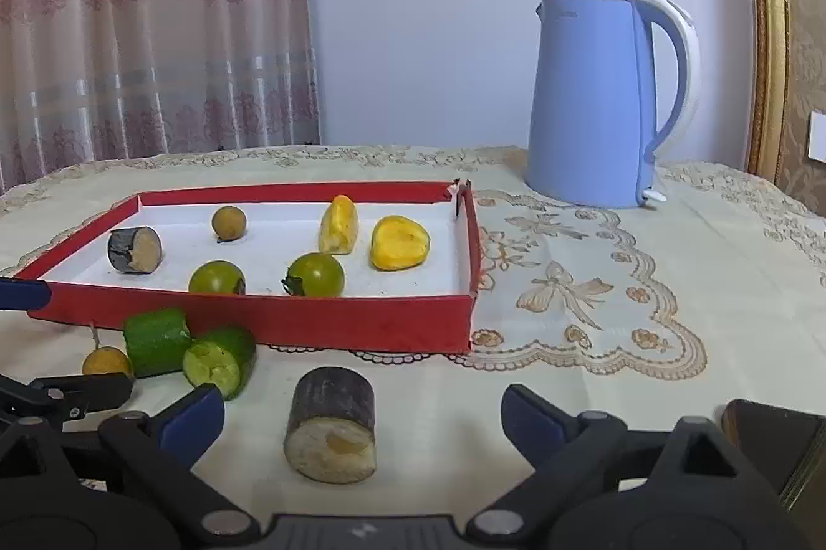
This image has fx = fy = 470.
Which half of the picture (right or left) would you mask so that the blue kettle disappears?
right
If the yellow pepper-like fruit seen at [399, 245] shifted slightly left in the frame, would the horizontal distance between the yellow pepper-like fruit seen at [399, 245] and the blue kettle shrink?
no
